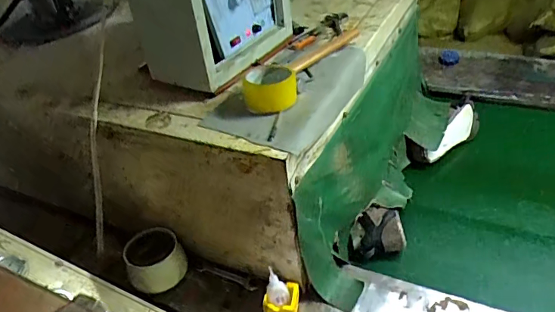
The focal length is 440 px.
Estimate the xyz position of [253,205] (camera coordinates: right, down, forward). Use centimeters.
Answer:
(-4.1, 8.6, 75.9)

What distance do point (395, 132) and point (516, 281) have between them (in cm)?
41.8

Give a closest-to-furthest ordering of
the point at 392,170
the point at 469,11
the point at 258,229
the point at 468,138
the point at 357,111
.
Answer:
the point at 258,229
the point at 357,111
the point at 392,170
the point at 468,138
the point at 469,11

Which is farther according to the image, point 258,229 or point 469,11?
point 469,11

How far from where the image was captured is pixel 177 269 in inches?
35.41

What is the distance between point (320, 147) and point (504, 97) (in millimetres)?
759

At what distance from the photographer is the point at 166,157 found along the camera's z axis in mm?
795

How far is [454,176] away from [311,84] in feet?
1.771

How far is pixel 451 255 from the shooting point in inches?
37.29

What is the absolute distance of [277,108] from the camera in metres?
0.754

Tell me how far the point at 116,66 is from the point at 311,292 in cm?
60.1

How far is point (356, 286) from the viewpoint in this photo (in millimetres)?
866

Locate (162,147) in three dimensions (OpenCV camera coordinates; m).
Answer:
(-0.206, -0.016, 0.785)

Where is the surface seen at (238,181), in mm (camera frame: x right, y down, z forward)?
(-65, 43, 738)

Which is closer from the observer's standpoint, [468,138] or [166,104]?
[166,104]

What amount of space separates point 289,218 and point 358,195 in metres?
0.238

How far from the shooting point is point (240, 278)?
91.1cm

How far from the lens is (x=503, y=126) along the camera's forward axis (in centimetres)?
125.2

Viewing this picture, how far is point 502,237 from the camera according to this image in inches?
38.22

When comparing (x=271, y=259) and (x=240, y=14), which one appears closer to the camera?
(x=271, y=259)

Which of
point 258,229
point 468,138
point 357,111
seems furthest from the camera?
point 468,138

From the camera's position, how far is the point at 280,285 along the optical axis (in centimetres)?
82.0

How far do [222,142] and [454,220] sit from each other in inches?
23.36
